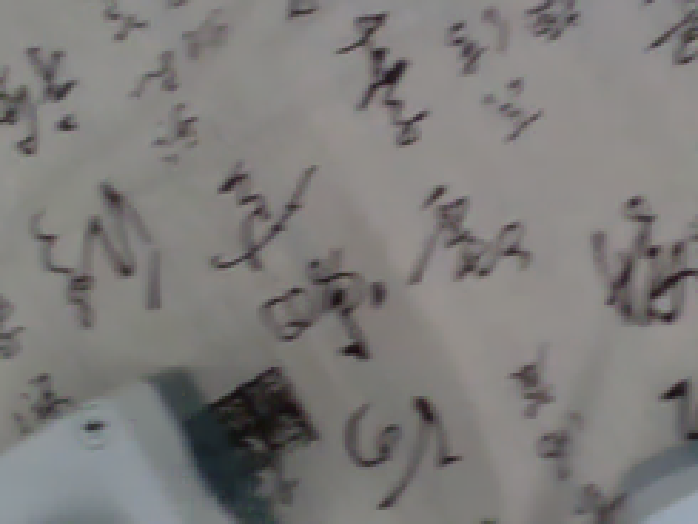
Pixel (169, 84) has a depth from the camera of 434 mm.
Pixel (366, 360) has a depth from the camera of 431 mm.
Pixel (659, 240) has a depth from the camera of 415 mm.
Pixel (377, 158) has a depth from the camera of 427 mm.
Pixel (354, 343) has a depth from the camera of 431 mm.
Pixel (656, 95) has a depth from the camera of 413 mm.
